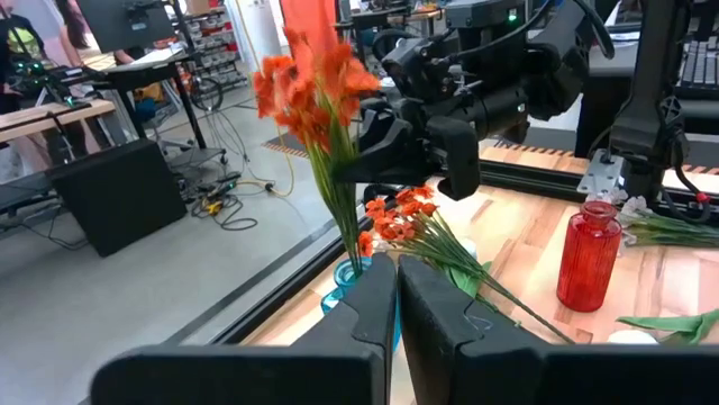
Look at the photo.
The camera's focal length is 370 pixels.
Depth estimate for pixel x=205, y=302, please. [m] 1.80 m
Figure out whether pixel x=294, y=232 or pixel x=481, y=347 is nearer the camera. Pixel x=481, y=347
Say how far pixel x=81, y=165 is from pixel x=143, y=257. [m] 0.63 m
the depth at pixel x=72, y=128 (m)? 2.30 m
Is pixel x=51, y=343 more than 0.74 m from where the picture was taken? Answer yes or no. Yes
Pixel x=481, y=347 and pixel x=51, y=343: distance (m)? 2.32 m
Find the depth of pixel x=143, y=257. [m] 2.22 m
